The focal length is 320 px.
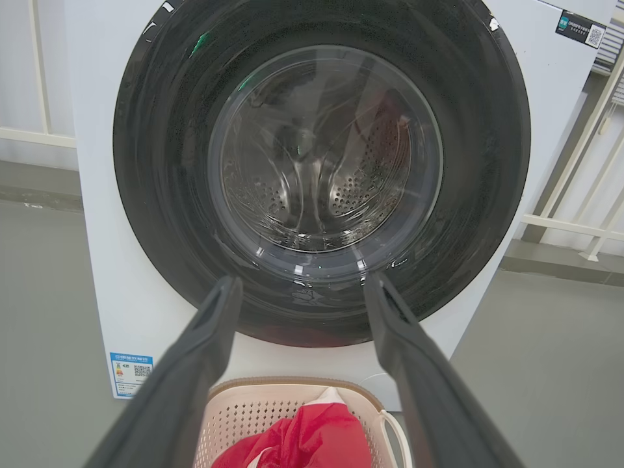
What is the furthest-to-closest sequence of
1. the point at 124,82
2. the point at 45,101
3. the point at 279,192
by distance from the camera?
the point at 45,101
the point at 279,192
the point at 124,82

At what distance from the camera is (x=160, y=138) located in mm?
325

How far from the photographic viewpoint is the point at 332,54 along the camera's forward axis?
327 millimetres

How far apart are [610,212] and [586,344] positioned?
57.4cm

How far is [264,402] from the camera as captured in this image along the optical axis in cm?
49.0

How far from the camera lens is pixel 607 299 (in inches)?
47.33

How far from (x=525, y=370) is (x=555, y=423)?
145 mm

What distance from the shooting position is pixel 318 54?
0.33m

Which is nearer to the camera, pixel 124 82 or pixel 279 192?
pixel 124 82

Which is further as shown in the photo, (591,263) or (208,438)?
(591,263)

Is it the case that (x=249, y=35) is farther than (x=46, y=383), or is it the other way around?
(x=46, y=383)

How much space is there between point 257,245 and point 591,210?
136.2 centimetres

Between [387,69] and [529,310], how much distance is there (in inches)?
41.64

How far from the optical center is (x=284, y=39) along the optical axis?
1.017ft

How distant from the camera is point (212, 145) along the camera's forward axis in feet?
1.20

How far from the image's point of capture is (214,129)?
0.36 m

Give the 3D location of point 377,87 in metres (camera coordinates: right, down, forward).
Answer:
(0.074, -0.165, 0.351)

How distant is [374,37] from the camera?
308mm

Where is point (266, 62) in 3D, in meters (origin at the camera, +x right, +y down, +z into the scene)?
(-0.047, -0.180, 0.325)

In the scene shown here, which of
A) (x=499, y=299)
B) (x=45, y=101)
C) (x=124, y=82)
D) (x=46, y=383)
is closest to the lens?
(x=124, y=82)

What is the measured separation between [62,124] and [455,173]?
1.04m

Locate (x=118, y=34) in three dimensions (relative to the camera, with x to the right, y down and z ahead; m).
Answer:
(-0.186, -0.192, 0.292)

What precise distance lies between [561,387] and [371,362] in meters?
0.57
